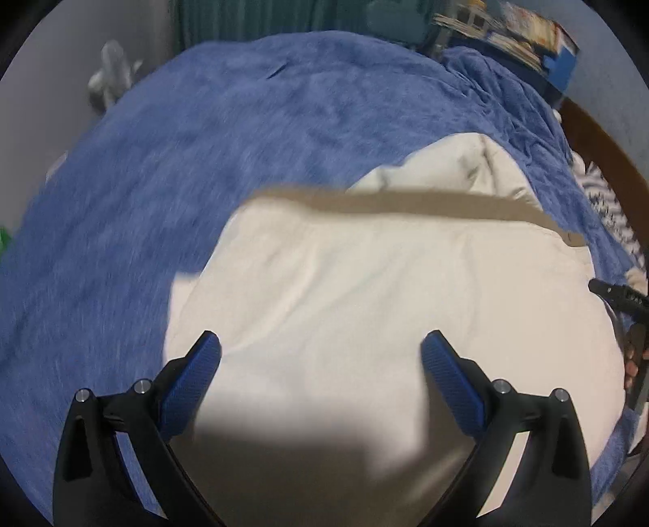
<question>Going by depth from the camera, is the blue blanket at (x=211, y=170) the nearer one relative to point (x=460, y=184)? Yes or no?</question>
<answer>no</answer>
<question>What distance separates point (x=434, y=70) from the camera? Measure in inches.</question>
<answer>~22.7 inches</answer>
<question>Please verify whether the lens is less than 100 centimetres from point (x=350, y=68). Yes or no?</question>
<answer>yes</answer>
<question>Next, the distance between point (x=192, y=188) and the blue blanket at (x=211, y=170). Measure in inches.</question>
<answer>~1.4 inches</answer>
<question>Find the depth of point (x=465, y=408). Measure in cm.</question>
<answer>~6.5 centimetres</answer>
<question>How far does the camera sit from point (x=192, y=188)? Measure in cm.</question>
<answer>~24.6 centimetres</answer>
